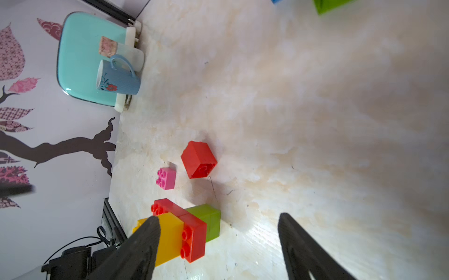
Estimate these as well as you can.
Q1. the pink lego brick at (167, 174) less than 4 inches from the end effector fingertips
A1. no

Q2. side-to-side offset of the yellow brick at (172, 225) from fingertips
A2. left 2.0 inches

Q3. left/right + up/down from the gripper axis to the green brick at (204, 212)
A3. left 0.8 inches; down 3.5 inches

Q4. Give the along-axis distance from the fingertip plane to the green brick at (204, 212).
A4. approx. 3.1 inches

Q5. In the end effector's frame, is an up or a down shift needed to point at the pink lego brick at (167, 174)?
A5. down

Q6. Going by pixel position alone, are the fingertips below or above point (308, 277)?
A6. above

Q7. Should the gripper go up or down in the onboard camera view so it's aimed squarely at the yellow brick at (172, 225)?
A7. down

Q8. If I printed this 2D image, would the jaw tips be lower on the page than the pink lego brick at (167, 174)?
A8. yes

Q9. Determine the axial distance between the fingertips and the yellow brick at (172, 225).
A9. approx. 1.8 inches

